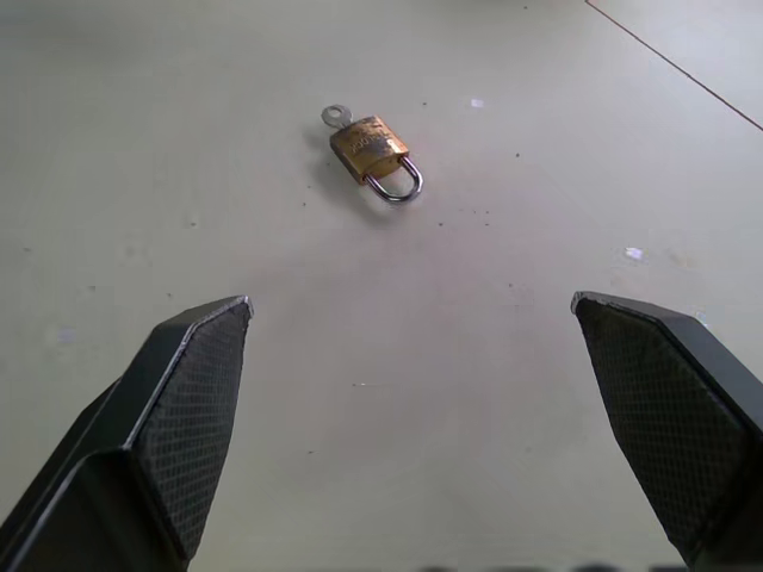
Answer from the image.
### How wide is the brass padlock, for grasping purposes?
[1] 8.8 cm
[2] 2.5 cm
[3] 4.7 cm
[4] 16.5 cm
[2] 2.5 cm

